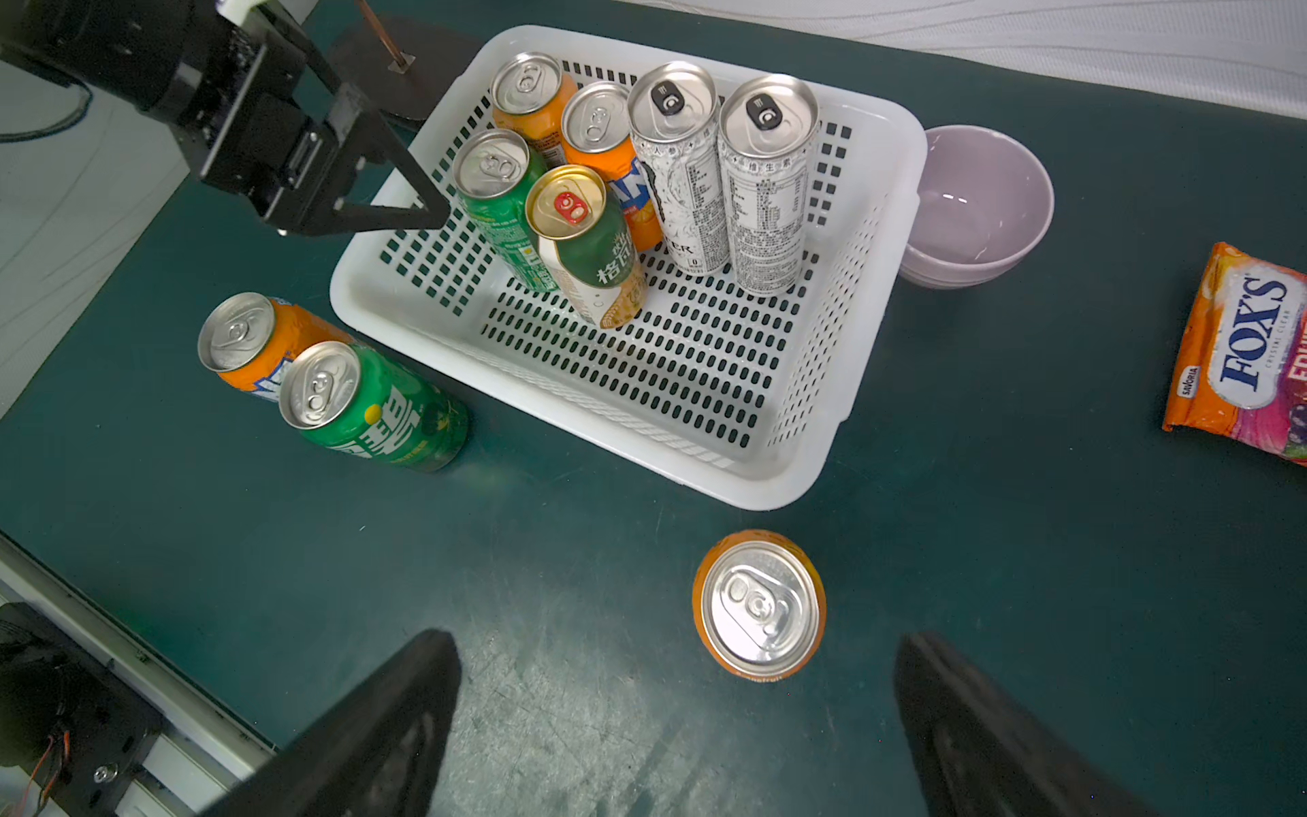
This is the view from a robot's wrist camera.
Operator: Do you know how wide the gold-topped can at x=574, y=208 is?
Robot: 60 millimetres
Operator: In this image, is the green can at x=356, y=401 narrower than 48 millimetres?
Robot: no
Operator: How much jaw opening does the slim silver-white can at x=769, y=111 require?
Robot: 50 millimetres
Operator: What size is the slim silver-white can at x=769, y=111 along its longest edge?
Robot: 144 millimetres
